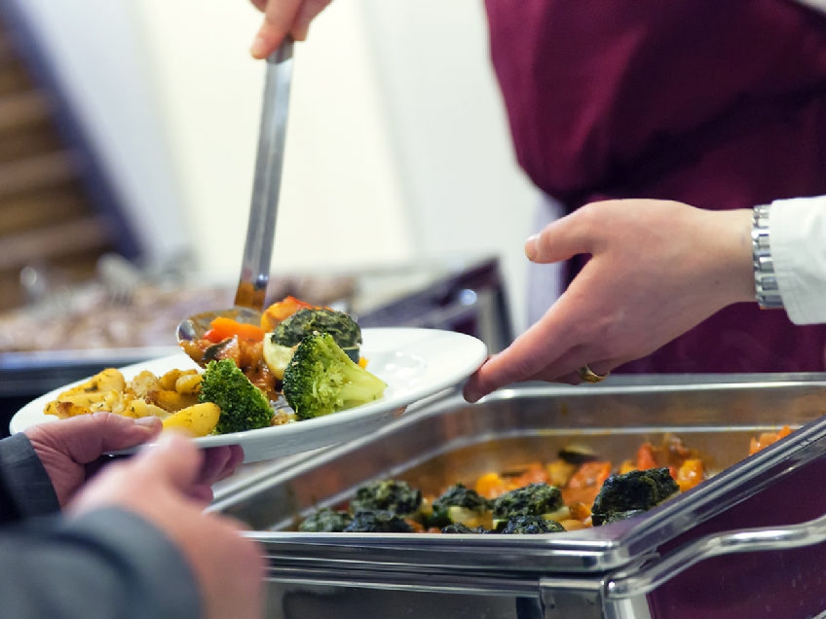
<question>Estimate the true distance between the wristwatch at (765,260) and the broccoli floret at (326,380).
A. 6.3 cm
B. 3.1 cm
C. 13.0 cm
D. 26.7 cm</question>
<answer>D</answer>
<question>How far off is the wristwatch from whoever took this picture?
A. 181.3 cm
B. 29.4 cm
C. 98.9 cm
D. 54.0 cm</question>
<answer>C</answer>
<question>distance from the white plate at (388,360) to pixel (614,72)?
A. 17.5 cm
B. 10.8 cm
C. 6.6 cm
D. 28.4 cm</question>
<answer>D</answer>
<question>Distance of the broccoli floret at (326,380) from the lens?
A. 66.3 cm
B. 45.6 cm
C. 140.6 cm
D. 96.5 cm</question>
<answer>D</answer>
